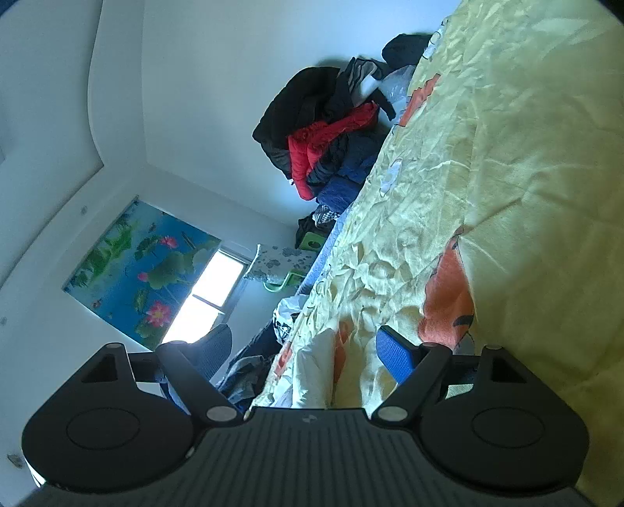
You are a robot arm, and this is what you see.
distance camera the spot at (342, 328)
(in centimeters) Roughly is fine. The spot at (342, 328) sits about 31 centimeters away.
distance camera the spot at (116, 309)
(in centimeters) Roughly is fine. The spot at (116, 309) sits about 205 centimeters away.
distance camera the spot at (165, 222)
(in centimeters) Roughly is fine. The spot at (165, 222) sits about 261 centimeters away.
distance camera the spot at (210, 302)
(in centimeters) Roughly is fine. The spot at (210, 302) sits about 239 centimeters away.
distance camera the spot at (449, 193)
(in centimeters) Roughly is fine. The spot at (449, 193) sits about 19 centimeters away.
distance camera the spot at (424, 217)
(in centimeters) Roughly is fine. The spot at (424, 217) sits about 22 centimeters away.
